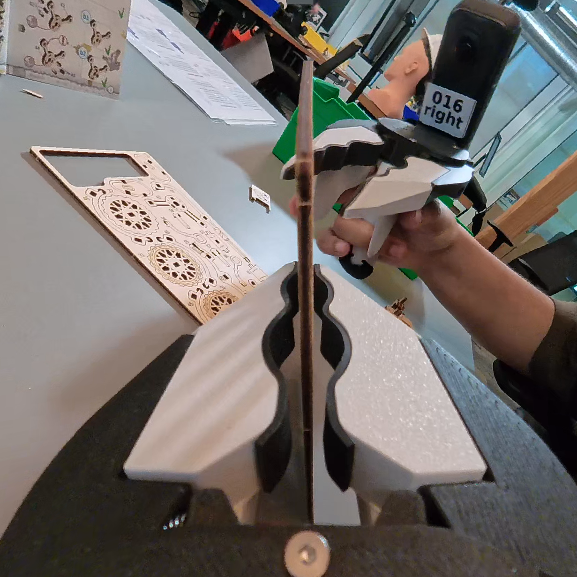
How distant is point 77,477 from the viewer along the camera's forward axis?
0.213 feet

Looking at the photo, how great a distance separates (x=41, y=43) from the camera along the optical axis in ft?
0.874

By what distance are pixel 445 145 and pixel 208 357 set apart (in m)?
0.258

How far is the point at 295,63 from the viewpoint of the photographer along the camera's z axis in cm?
341.0

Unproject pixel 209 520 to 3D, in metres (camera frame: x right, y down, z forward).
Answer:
(-0.011, 0.035, 0.057)

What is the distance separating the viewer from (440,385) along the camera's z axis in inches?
3.07

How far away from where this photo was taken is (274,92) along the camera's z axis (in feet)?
10.703

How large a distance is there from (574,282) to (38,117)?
7.954ft

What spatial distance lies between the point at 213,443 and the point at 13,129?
0.787ft

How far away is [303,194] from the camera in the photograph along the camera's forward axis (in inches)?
3.28

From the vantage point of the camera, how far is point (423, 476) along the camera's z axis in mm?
62

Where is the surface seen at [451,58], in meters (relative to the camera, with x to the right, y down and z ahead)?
(0.112, -0.155, 0.252)

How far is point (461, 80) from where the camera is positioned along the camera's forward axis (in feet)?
0.836

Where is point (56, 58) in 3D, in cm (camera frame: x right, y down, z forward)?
(-15.7, -15.8, 27.8)

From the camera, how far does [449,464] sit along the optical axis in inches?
2.48
